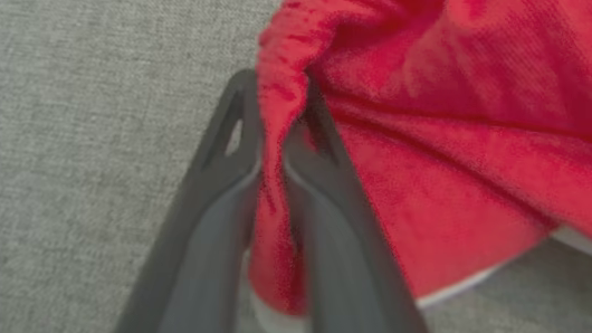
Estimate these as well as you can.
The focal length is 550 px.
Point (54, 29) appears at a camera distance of 13.6 cm.
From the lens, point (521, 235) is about 10.3 cm away.
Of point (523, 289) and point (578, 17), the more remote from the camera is point (523, 289).
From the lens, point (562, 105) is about 9.4 cm away.
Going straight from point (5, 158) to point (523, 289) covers 11.7 cm.
